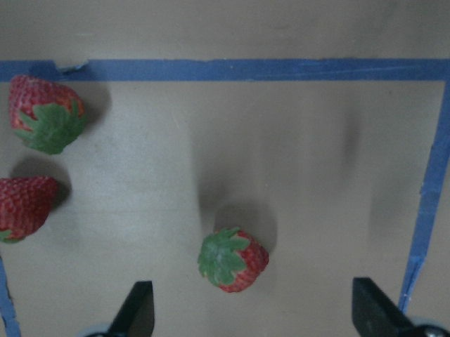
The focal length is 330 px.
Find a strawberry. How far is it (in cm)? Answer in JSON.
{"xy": [233, 259], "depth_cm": 15.3}
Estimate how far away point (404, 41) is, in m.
0.147
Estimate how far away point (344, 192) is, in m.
0.171
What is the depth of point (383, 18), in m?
0.144
